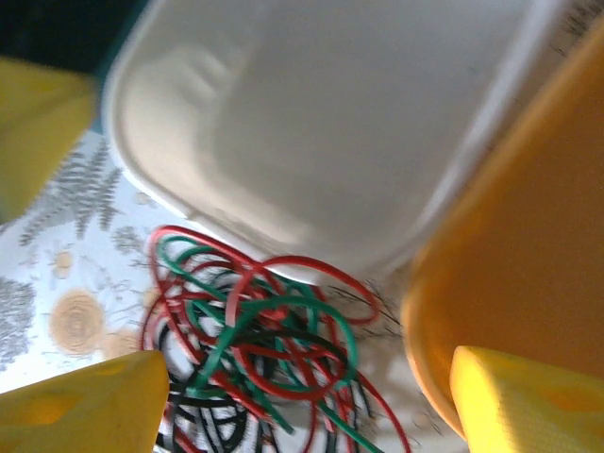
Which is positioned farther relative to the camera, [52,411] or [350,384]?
[350,384]

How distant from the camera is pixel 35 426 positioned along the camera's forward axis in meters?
0.060

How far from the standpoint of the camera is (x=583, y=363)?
0.177 m

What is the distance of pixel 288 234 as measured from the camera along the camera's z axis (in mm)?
214

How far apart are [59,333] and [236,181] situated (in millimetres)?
150

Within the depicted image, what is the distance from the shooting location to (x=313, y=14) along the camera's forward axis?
22.7 centimetres

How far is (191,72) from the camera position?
0.706 feet

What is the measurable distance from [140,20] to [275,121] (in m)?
0.127

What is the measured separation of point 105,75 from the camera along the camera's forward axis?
25.1cm

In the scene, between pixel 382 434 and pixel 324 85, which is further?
pixel 324 85

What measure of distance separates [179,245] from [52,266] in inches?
3.71

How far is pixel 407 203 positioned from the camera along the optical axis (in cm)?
20.4

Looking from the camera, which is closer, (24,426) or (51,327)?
(24,426)

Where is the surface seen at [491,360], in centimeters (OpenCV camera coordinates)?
(4.0, 2.9, 7.9)

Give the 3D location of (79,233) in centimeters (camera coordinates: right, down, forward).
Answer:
(-14.8, 0.5, 24.1)

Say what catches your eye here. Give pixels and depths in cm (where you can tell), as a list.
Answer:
- orange bin (520, 264): 18.6 cm
- cables (256, 340)

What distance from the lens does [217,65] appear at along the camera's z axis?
0.765ft

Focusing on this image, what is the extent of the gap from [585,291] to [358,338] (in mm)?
116
